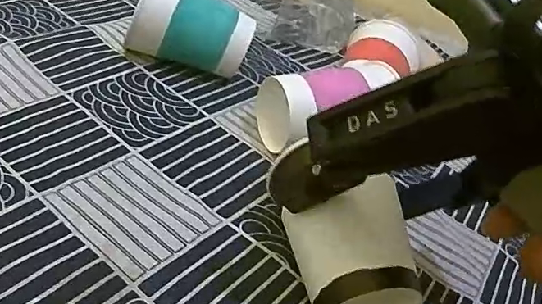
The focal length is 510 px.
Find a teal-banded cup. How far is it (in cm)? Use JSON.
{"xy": [180, 22], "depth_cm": 36.8}
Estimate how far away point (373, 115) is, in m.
0.187
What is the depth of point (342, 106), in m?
0.194
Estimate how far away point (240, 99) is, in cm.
40.2
